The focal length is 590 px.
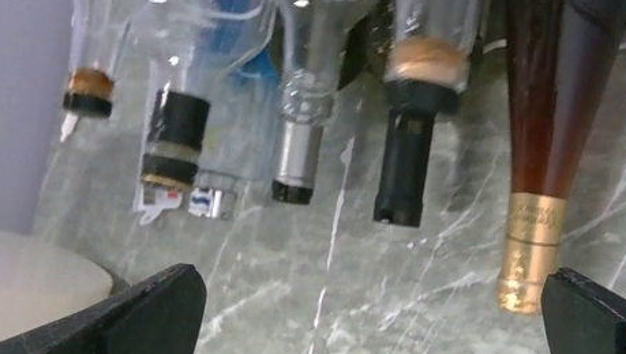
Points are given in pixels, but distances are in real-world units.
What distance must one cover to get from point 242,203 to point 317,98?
0.24m

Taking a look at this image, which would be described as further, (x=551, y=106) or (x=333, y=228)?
(x=333, y=228)

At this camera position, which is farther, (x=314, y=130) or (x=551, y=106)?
(x=314, y=130)

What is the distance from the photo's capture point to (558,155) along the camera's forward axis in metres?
0.28

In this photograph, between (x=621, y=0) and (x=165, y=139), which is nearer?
(x=621, y=0)

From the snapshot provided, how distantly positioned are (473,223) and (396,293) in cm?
7.3

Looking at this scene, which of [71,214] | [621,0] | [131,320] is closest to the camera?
[131,320]

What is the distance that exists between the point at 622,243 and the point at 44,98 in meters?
0.74

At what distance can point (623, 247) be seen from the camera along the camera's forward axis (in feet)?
0.97

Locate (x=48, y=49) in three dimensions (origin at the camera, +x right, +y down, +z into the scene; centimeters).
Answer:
(-33.4, -16.2, 81.9)

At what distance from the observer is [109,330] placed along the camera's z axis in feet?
0.35

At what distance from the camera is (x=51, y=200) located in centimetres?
76.8

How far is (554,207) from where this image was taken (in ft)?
0.93

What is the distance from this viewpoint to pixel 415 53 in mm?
215

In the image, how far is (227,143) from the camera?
521 mm

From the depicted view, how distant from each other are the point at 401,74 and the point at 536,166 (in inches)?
4.40

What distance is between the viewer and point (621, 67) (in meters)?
0.32

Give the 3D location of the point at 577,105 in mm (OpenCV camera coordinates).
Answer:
(131, -36, 280)

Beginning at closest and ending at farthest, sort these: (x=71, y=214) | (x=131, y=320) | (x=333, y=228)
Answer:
(x=131, y=320) → (x=333, y=228) → (x=71, y=214)

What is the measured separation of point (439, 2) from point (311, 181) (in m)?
0.20

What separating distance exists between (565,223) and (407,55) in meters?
0.17

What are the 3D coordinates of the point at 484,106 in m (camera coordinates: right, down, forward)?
(0.111, -0.045, 0.371)

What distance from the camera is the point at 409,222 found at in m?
0.34
